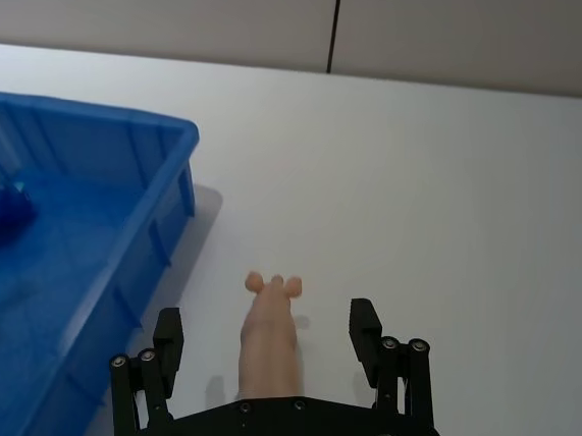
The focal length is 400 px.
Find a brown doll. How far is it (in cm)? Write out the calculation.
Location: (268, 336)
Edge pixels: (241, 335), (296, 335)
Span in pixels = 296 − 241 = 55 px
Real span ≈ 2.7 cm
Distance from the camera = focal length × real span ÷ span in pixels = 400 × 2.7 ÷ 55 = 19.6 cm
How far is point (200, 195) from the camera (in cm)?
32.4
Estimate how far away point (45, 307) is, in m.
0.25
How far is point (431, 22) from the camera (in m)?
0.39
